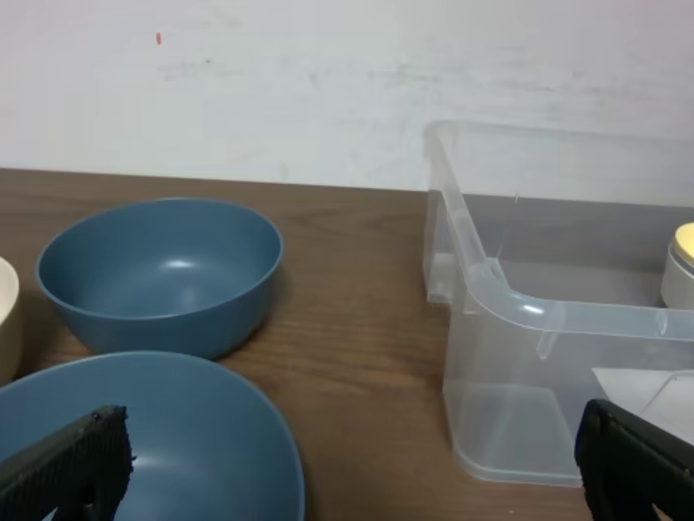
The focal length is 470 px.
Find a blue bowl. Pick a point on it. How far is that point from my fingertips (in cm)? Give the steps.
Where the fingertips would meet: pixel (340, 427), depth ≈ 9.5 cm
Blue bowl: pixel (156, 272), depth ≈ 40.4 cm
Ahead = object depth - fingertip depth = 40.4 - 9.5 = 30.9 cm
Right of the fingertips ≈ -16.1 cm
Down from the fingertips ≈ -2.4 cm
Total distance = √(ahead² + right² + down²) = √(30.9² + (-16.1)² + (-2.4)²) = 34.9 cm
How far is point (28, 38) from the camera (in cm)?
52.4
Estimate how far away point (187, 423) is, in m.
0.253
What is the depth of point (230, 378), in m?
0.240
